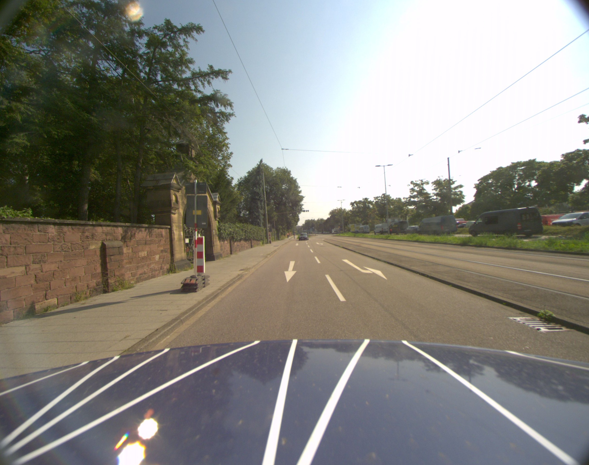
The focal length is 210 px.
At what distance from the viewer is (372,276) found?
7.96 meters

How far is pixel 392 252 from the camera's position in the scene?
14.9m

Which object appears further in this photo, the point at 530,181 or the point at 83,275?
the point at 530,181

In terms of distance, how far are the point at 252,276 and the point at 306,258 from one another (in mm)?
6467

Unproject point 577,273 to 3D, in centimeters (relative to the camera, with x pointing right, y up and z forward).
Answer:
(869, -127, 649)

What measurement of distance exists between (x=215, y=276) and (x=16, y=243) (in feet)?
16.7

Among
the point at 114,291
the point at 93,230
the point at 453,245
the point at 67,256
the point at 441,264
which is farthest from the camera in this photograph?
the point at 453,245

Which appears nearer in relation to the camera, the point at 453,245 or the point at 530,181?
the point at 453,245

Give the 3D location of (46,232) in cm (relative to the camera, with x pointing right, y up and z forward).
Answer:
(-532, 0, 459)

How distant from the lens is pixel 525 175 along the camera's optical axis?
41380mm

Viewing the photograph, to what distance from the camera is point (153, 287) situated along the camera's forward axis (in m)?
6.87

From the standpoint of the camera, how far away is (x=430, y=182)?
3522 cm

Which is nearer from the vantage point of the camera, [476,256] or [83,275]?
[83,275]

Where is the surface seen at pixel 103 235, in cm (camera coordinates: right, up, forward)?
(-524, -7, 585)

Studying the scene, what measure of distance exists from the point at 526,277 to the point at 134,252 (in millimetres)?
12387

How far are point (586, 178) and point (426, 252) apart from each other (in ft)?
50.0

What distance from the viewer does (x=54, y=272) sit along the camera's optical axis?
4.69 m

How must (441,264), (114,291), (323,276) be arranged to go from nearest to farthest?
1. (114,291)
2. (323,276)
3. (441,264)

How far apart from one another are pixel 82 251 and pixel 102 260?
508 mm

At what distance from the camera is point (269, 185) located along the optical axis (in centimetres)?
4938

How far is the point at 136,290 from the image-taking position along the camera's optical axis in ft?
21.6

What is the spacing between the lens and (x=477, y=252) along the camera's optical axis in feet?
39.8

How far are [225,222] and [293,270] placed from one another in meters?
8.61
